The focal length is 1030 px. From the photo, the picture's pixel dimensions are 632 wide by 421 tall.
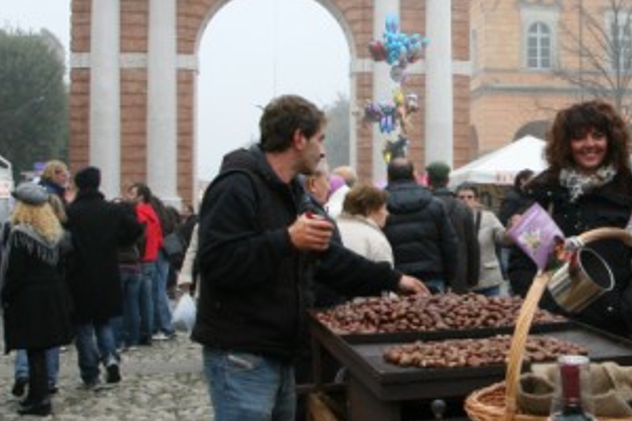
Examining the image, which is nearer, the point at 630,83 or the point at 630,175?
the point at 630,175

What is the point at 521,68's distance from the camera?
50.5 m

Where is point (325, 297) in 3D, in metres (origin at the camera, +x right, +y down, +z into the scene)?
(0.06, 0.51, 6.06)

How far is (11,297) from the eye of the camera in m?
9.70

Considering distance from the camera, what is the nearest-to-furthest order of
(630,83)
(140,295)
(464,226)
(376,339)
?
(376,339) → (464,226) → (140,295) → (630,83)

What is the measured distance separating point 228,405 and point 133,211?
8.21 metres

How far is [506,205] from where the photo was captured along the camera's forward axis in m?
6.97

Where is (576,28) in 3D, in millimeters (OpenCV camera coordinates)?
(12836, -9064, 49804)

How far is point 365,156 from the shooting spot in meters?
31.0

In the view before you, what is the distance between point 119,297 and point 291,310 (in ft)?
24.6

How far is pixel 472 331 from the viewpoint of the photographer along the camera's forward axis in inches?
143

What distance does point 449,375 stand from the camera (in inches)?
113

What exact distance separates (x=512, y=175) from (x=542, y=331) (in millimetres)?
15437

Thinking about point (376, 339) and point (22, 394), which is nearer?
point (376, 339)

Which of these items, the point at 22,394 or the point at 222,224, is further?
the point at 22,394

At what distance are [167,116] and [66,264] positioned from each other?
20.3 meters

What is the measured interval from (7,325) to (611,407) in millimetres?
8287

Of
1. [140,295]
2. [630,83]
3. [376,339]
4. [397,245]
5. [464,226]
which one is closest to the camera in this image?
[376,339]

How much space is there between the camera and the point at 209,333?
13.3ft

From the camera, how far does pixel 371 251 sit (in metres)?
6.68

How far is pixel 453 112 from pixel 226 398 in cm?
2766

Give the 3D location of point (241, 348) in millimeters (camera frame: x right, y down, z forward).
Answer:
(-273, 521, 4009)

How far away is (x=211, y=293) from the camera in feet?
13.4
